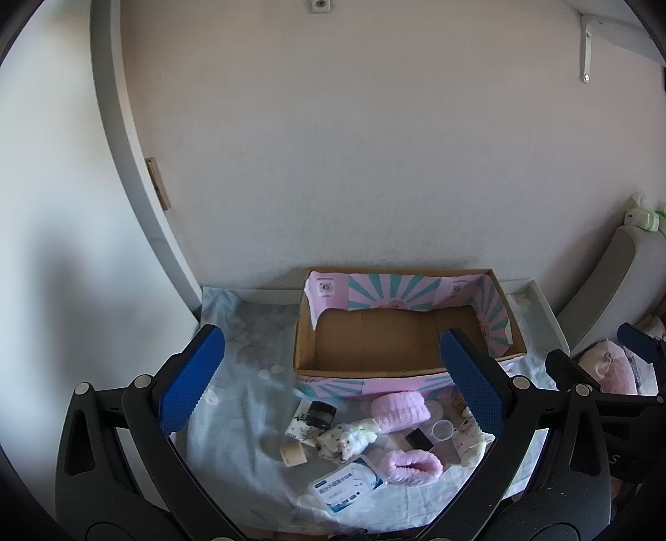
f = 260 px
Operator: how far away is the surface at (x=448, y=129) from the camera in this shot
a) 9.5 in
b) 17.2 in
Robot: a
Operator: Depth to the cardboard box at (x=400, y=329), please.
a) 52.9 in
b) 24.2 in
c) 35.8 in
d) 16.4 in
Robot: d
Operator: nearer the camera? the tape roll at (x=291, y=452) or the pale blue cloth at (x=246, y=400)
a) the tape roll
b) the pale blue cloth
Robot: a
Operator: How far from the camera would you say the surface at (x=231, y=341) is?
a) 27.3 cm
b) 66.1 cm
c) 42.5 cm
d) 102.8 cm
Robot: c
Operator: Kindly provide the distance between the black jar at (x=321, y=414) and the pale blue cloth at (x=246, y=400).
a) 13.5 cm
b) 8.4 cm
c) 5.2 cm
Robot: a
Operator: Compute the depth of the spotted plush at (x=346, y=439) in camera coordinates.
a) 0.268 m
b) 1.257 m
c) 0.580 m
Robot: a
